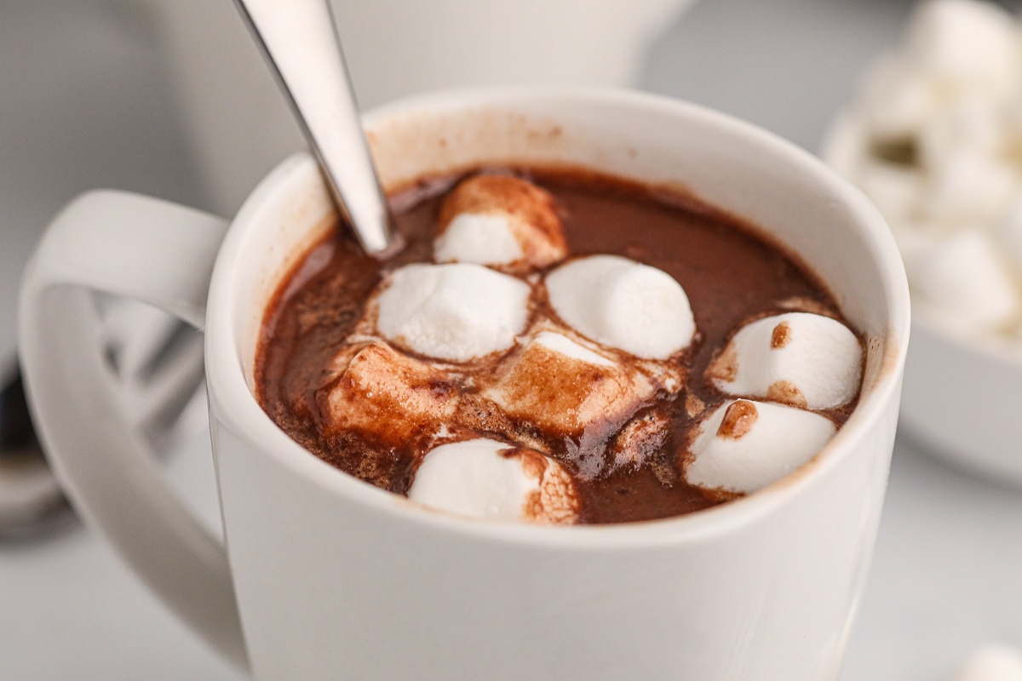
**Give me the range from the camera to the marshmallow at x=496, y=484. Reply in plain English.**
The marshmallow at x=496, y=484 is at a depth of 7.2 inches.

**Please compute the straight-line distance between the mug handle at x=96, y=395 and the hot chocolate at x=558, y=352. Reply in plain English.**
The hot chocolate at x=558, y=352 lies at a distance from the mug handle at x=96, y=395 of about 2.6 inches.

**Tell me the distance from the viewpoint to the spot at pixel x=623, y=388. Reply in plain English.**
Measured from the camera, the spot at pixel x=623, y=388 is 8.0 inches away.

**What's the distance from my viewpoint to the hot chocolate at x=558, y=352? Reply in plain English.**
The camera is separated from the hot chocolate at x=558, y=352 by 8.0 inches.

